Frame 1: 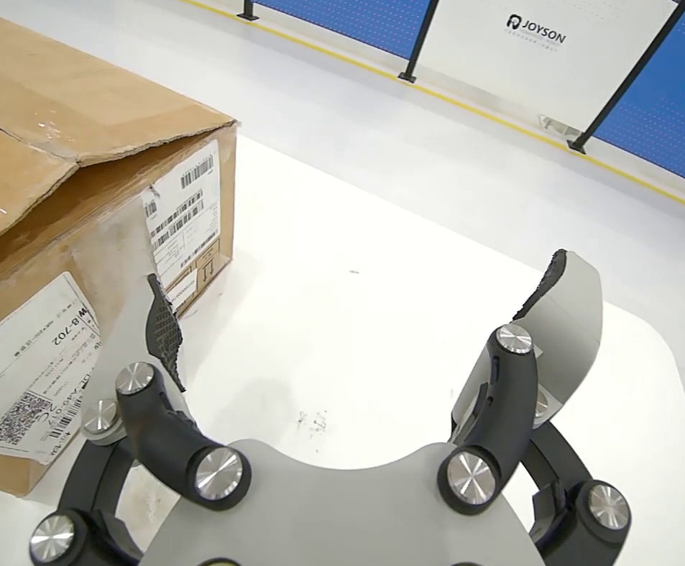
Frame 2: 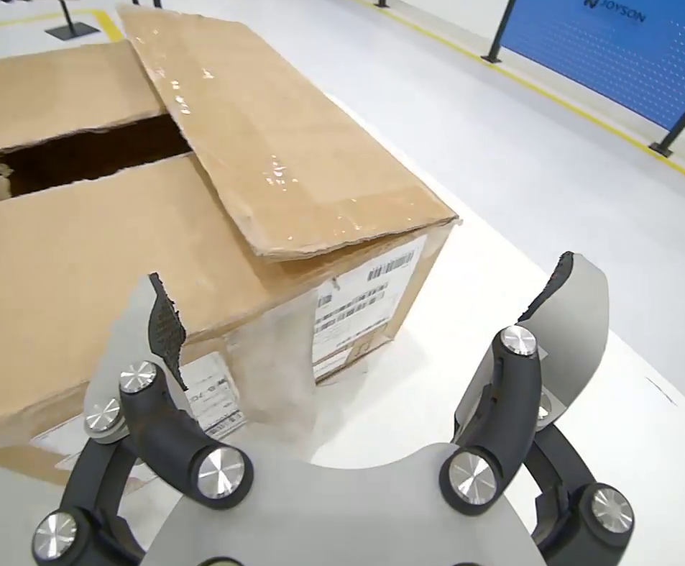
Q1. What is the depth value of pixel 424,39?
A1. 2648 millimeters

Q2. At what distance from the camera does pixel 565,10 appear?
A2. 2037 millimeters

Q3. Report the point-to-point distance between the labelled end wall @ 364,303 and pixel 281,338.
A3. 62 millimeters

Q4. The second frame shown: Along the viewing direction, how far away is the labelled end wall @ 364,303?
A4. 222 millimeters

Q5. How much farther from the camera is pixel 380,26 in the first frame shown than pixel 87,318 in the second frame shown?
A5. 2245 millimeters

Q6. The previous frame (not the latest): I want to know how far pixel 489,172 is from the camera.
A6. 1924 millimeters

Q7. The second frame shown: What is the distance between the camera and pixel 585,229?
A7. 1476 millimeters

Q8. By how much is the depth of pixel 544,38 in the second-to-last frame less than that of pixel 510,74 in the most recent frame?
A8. 386 millimeters

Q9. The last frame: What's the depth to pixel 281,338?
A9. 181 millimeters

